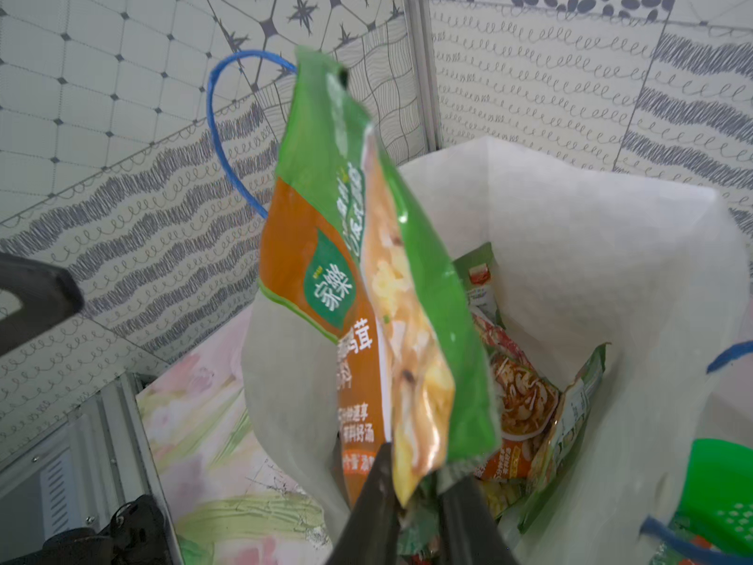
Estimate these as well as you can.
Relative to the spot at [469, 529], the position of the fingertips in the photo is higher.
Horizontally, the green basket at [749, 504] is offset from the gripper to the right.
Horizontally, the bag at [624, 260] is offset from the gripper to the right.
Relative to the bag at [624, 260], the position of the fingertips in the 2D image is lower.
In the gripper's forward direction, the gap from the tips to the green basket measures 9.7 centimetres.
